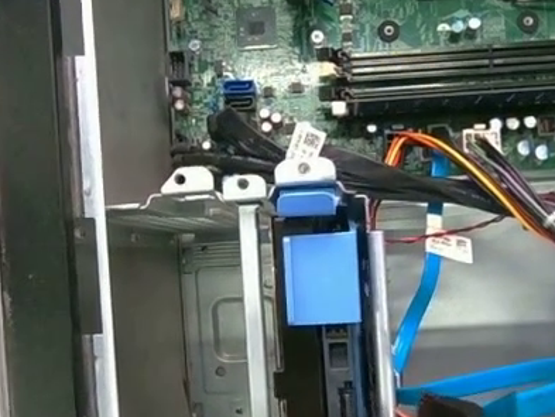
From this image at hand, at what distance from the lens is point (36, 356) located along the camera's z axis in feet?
0.495

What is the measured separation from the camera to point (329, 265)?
0.528ft

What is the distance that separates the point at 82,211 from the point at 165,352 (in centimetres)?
13.3

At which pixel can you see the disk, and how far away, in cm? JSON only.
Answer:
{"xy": [319, 282], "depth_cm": 16.1}

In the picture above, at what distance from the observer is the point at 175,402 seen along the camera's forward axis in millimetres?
279

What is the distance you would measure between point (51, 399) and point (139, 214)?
0.062 metres

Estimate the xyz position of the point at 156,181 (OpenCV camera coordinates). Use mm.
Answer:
(-55, -12, 263)

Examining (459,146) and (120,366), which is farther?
(459,146)

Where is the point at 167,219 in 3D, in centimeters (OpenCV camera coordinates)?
(-4.2, 0.5, 22.0)

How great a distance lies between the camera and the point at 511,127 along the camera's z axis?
285 millimetres

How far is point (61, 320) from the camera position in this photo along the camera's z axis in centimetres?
15.1

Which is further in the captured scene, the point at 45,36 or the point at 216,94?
the point at 216,94

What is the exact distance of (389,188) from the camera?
242 millimetres

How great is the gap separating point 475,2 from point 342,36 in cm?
7.4

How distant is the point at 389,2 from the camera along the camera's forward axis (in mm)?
310

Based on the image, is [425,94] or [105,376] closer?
[105,376]

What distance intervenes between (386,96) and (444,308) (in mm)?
122

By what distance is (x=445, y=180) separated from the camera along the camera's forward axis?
0.252 meters
